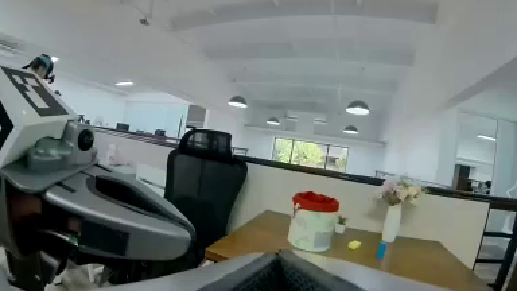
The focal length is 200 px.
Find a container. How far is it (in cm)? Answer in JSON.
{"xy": [314, 222], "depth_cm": 70.9}
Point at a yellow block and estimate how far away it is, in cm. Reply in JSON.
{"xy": [354, 244], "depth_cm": 78.4}
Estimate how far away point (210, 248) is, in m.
0.619
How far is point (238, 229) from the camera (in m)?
0.819
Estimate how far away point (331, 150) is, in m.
5.828
